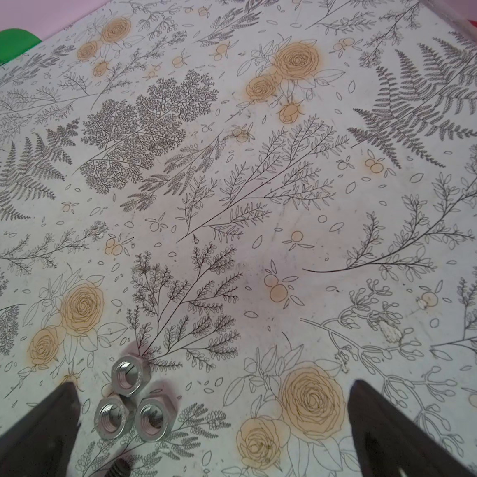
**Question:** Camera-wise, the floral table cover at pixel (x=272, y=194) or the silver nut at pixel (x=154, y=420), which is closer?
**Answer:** silver nut

